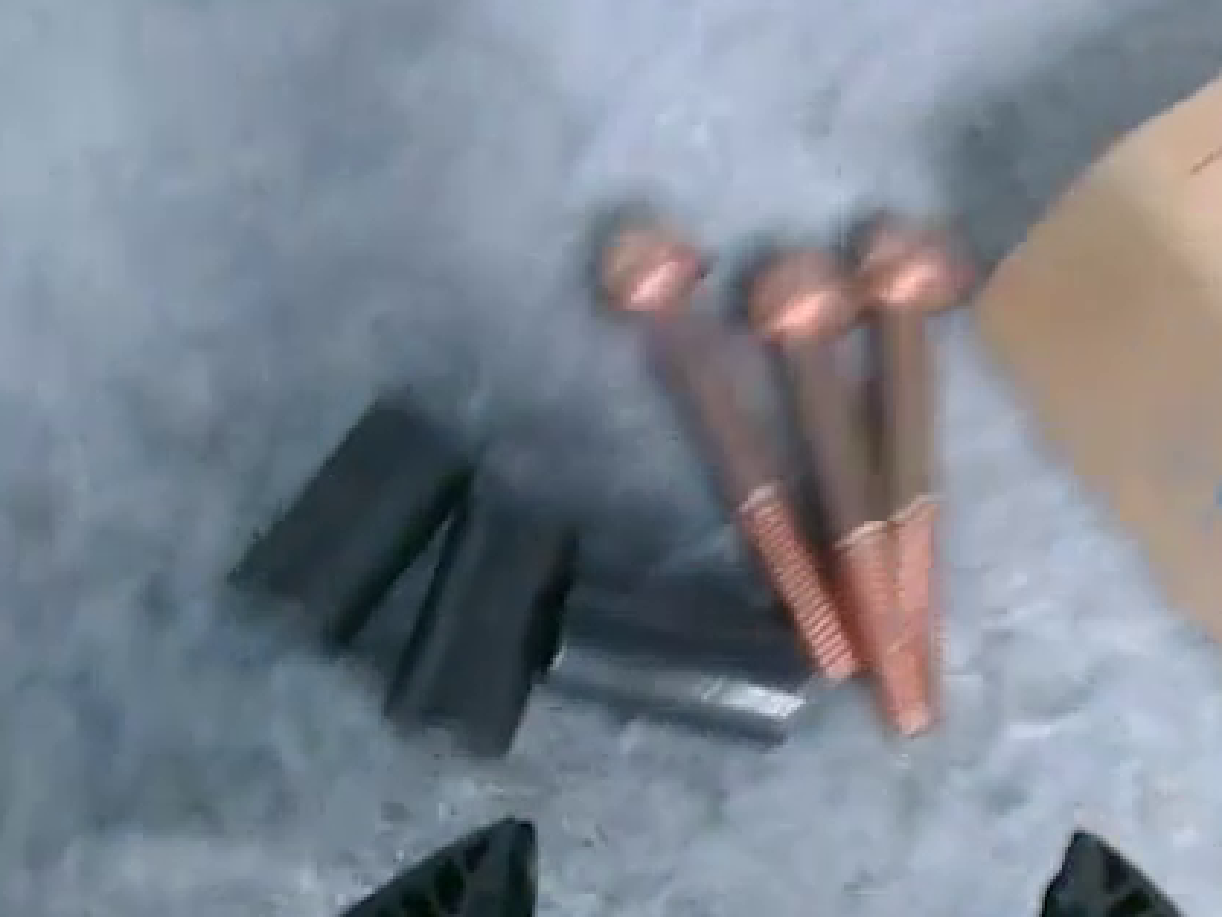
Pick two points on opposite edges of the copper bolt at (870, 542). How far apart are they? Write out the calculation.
True size ≈ 7.4 cm
Opposite edges: (788, 254), (923, 727)
Apparent size = √((923 - 788)² + (727 - 254)²) = 492 px
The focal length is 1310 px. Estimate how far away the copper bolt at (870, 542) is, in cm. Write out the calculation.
Depth = focal length · true size / apparent size = 1310 · 7.4 / 492 = 19.7 cm
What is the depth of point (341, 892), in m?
0.176
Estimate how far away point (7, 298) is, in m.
0.189
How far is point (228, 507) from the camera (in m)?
0.186
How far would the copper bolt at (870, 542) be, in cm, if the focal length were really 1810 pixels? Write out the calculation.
Depth = focal length · true size / apparent size = 1810 · 7.4 / 492 = 27.2 cm
